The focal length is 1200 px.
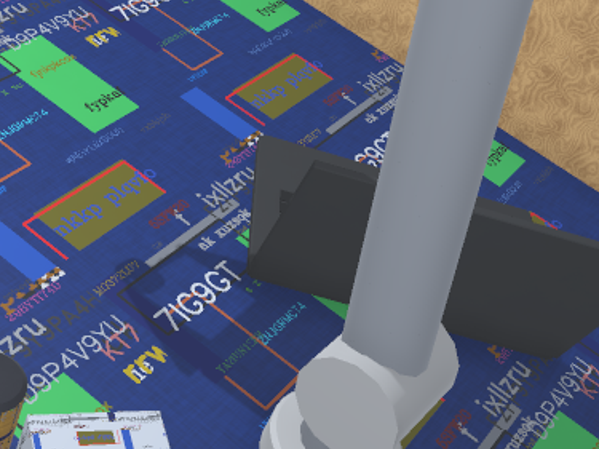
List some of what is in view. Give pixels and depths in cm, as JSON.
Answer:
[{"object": "laptop", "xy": [495, 272], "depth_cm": 108.3}]

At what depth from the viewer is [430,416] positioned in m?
1.100

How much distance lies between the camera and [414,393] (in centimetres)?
90.2

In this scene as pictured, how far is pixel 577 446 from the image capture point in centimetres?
113.8

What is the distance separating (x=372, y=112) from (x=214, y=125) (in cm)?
21.5

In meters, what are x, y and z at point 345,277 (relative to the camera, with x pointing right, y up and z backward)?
(0.042, -0.049, -1.123)

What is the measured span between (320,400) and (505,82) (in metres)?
0.288

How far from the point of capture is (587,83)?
1.406 m

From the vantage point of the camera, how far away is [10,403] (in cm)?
78.4

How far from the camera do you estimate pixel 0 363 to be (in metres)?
0.803

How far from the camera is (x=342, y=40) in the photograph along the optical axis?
151.4cm

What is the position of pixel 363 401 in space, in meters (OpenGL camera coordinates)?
(0.046, -0.130, -0.893)

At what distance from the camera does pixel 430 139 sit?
2.576 feet
